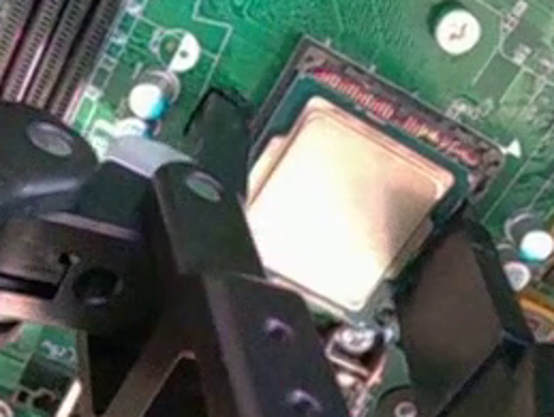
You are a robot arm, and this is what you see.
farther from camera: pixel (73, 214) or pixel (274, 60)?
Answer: Pixel (274, 60)
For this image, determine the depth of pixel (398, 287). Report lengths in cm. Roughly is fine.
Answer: 16 cm
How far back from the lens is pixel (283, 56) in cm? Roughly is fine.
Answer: 15 cm
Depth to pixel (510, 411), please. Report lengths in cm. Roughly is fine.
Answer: 11 cm
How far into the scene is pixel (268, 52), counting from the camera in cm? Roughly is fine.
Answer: 15 cm
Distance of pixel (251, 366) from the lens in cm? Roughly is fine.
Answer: 8 cm
